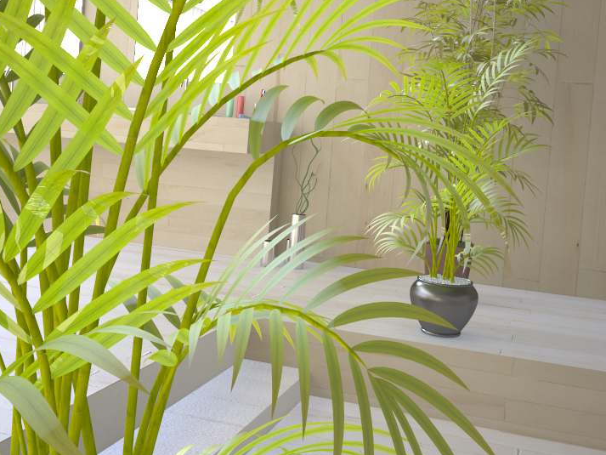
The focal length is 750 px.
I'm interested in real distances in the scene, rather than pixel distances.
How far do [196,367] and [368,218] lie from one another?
181 centimetres

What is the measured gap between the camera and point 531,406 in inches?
105

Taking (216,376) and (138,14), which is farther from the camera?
(138,14)

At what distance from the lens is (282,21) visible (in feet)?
13.9

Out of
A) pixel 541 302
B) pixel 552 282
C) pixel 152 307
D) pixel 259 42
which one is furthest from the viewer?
pixel 552 282

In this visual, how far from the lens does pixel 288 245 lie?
4146 millimetres

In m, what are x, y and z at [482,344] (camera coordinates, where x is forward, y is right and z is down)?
(2.80, 0.66, 0.43)

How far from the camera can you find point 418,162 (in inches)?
160

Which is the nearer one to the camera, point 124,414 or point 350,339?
point 124,414

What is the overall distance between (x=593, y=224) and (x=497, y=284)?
22.8 inches

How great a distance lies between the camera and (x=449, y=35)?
140 inches

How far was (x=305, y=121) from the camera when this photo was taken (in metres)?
4.24

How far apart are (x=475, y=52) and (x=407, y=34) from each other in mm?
810

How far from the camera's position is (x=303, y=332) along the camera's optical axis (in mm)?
609

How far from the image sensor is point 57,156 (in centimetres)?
69

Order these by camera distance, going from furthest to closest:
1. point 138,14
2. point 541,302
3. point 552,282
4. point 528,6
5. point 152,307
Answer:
point 138,14, point 552,282, point 541,302, point 528,6, point 152,307

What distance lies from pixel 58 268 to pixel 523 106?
3.17 metres

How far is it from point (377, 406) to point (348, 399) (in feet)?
0.37

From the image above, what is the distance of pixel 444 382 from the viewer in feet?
9.04

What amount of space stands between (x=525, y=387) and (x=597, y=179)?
1.55 m

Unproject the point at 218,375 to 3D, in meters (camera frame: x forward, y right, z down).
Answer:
(2.78, -0.30, 0.53)

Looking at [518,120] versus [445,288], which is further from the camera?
[518,120]

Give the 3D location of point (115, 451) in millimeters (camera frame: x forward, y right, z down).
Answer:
(2104, -504, 597)
